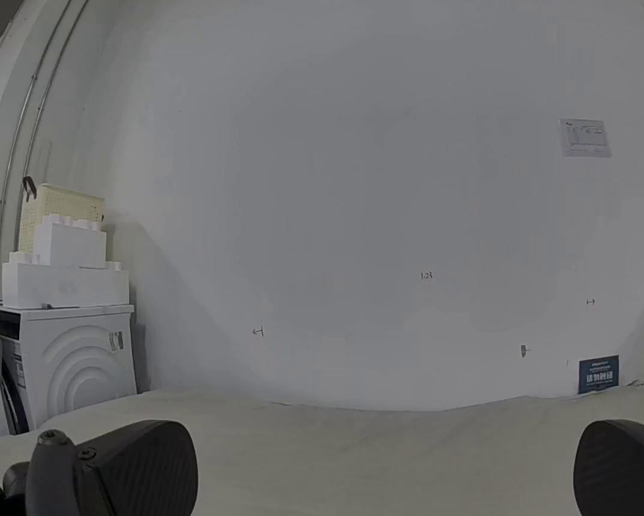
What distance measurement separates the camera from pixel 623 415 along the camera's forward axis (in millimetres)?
613

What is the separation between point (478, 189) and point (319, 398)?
3.140 feet

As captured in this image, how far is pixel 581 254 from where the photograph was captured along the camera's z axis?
3.155 ft

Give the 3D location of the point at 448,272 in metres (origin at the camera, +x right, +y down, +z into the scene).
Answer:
(0.432, 0.049, 1.105)

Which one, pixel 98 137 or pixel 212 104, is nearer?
pixel 212 104

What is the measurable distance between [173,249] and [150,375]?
0.61 m

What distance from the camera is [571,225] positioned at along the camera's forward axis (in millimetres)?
980

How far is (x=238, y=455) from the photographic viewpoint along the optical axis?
74.5 centimetres

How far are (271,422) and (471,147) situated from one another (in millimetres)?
1163

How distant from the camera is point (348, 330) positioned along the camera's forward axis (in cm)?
119.1

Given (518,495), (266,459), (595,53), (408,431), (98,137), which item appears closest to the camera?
(518,495)

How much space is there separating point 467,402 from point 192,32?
7.388 feet

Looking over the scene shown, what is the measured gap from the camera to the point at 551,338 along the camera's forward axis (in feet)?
3.19

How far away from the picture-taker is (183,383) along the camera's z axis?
1391 millimetres

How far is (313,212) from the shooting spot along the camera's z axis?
126.9 cm

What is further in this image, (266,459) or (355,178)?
(355,178)

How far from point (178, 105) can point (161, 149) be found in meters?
0.24

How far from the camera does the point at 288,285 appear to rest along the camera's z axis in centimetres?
127.4

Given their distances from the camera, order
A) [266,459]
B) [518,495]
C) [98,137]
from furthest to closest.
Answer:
1. [98,137]
2. [266,459]
3. [518,495]

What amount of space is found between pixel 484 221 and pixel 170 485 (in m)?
1.19

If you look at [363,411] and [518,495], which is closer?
[518,495]

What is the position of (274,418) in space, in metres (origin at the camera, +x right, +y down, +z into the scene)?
(-0.166, 0.512, 1.020)

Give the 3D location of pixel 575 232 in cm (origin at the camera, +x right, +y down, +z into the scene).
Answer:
(89.6, -9.2, 97.4)
